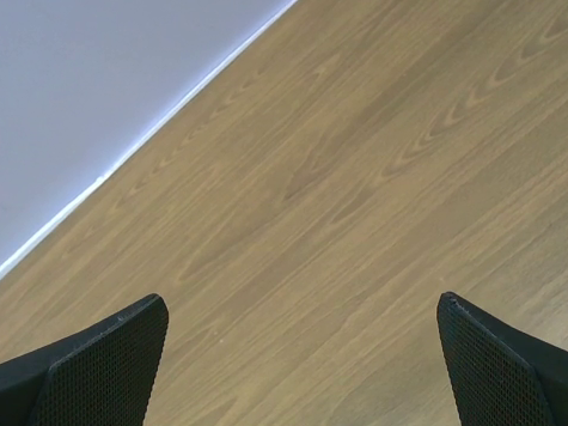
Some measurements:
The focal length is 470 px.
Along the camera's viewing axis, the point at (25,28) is 52 cm out.
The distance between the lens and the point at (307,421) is 33 cm.
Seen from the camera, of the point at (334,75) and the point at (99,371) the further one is the point at (334,75).
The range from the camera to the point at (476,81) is 38 cm.
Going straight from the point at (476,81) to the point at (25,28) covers 46 cm.
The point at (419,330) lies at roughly 31 cm from the camera.
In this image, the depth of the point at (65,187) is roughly 66 cm.
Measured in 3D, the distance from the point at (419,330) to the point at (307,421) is 10 cm.
